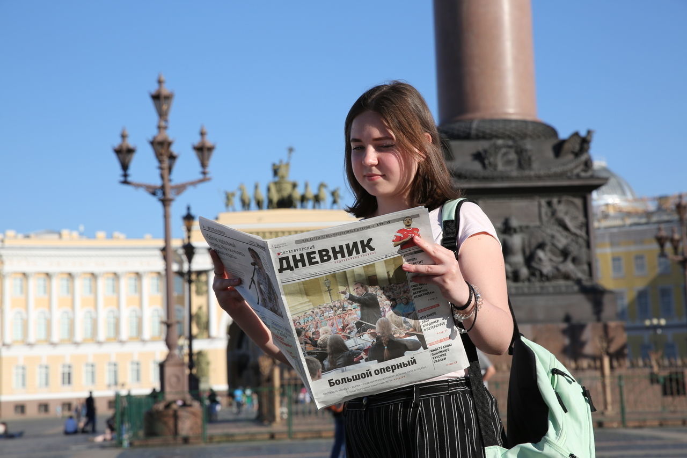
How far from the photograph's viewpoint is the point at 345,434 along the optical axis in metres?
2.37

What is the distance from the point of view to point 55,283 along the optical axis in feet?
210

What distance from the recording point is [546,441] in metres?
2.08

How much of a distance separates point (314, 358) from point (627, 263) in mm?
64959

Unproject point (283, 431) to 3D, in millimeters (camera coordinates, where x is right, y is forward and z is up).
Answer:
(-1033, 15438, -3471)

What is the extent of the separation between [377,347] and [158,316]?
221 ft

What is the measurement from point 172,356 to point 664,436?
8.87 m

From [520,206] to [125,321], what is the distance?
57.2 m

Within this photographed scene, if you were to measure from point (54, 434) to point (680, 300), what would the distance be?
45.5 metres

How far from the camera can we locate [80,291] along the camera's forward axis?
65375 mm

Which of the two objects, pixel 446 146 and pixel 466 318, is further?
pixel 446 146

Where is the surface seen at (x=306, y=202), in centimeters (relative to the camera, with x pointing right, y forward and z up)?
(-265, 6400, 190)

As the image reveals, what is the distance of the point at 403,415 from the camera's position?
2.18 metres

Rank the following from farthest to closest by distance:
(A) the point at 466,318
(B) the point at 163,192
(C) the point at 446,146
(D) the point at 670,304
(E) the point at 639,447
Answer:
(D) the point at 670,304
(B) the point at 163,192
(E) the point at 639,447
(C) the point at 446,146
(A) the point at 466,318

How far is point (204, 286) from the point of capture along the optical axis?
66125 mm

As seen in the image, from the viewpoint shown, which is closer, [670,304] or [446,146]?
[446,146]

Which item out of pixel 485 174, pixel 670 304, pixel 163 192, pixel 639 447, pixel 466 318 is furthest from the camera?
pixel 670 304

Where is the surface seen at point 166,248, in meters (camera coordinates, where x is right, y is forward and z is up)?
(-3.42, 17.47, -0.38)

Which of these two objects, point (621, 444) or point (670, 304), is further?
point (670, 304)

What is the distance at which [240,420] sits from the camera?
23.7 meters

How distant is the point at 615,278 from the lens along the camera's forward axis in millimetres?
64125

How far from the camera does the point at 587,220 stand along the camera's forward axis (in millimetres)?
13352

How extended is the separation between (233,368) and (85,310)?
470 inches
